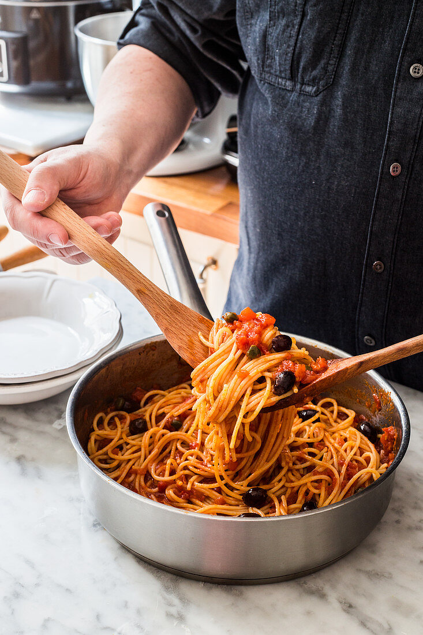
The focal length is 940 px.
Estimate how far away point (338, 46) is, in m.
0.93
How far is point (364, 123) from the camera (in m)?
0.93
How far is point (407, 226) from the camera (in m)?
0.93
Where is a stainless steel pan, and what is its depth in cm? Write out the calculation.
Position in the image: (221, 533)
Edges: (71, 442), (377, 523)
Span in the image = sqrt((377 - 71)**2 + (523 - 442)**2) = 317 px
Actual span ~ 24.4 cm
Distance from the camera = focal length * actual span / span in the image = 940 * 24.4 / 317 = 72.4 cm
